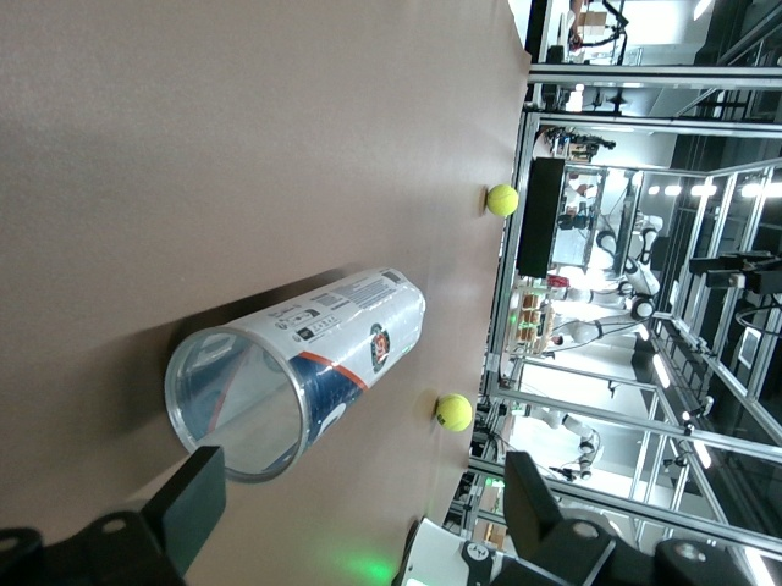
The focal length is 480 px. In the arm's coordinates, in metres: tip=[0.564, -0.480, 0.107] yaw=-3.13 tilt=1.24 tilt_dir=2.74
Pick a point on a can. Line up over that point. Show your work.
Can: at (306, 365)
Going straight down, the gripper lands at: (122, 405)
Offset right in the picture ≈ 0.048 m
Offset up in the picture ≈ 0.003 m
Picture right, in the arm's axes = (cos(yaw), sin(yaw)) = (cos(-3.13), sin(-3.13)) = (-1.000, -0.012)
Picture up, in the arm's axes = (-sin(yaw), cos(yaw)) = (0.012, -1.000)
Move = offset right × picture right + offset up × picture up = 0.048 × (-1.000, -0.012) + 0.003 × (0.012, -1.000) = (-0.048, -0.004) m
Goal = tip + move = (0.564, -0.480) + (-0.048, -0.004) = (0.516, -0.484) m
Length of the move = √((-0.048)² + (-0.004)²) = 0.048 m
Already lined up (within 0.02 m)? 0.048 ≥ 0.02, so no
